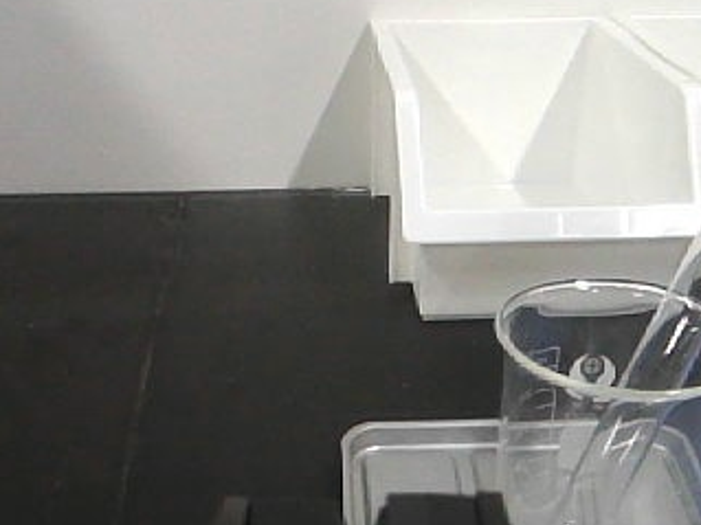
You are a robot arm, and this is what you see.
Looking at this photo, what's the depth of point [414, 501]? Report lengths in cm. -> approximately 12 centimeters
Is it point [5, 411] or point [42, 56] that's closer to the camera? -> point [5, 411]
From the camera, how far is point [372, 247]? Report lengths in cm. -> approximately 65 centimeters
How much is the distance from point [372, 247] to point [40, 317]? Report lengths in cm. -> approximately 20 centimeters
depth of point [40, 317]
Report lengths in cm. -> approximately 56 centimeters
